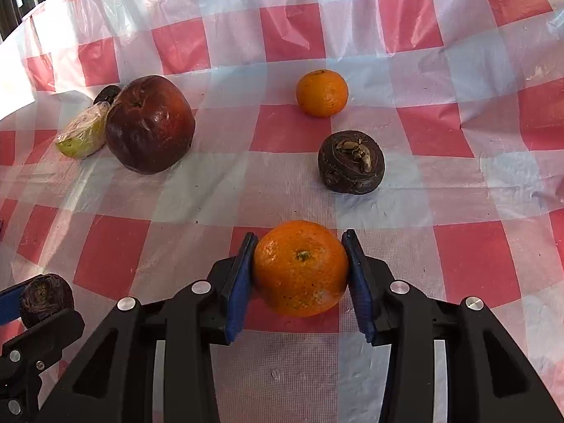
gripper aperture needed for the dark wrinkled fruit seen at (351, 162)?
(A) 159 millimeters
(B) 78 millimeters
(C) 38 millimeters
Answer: (C)
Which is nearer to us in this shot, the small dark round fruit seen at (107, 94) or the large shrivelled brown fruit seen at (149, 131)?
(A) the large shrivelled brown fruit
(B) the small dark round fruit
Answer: (A)
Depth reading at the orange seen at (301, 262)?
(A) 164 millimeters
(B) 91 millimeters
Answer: (B)
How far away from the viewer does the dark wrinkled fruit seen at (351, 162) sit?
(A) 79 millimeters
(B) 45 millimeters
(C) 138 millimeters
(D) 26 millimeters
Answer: (C)
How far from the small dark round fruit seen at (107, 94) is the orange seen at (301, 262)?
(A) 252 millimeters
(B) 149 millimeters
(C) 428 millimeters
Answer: (A)
